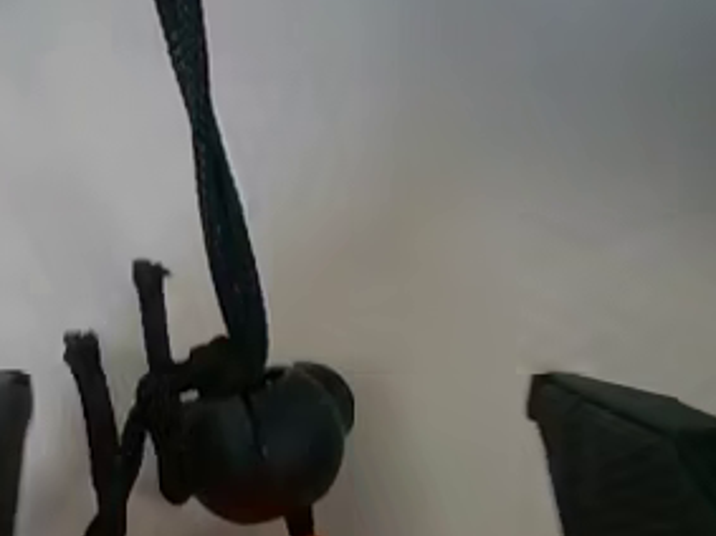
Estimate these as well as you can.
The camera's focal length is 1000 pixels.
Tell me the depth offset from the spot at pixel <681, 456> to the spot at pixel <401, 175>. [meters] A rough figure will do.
~0.08 m.

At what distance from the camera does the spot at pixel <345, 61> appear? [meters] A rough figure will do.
~0.16 m.

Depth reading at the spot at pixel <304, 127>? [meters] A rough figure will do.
~0.15 m.

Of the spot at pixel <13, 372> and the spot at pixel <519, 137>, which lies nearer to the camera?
The spot at pixel <13, 372>.

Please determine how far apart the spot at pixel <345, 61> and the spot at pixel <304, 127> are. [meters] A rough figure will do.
~0.02 m.

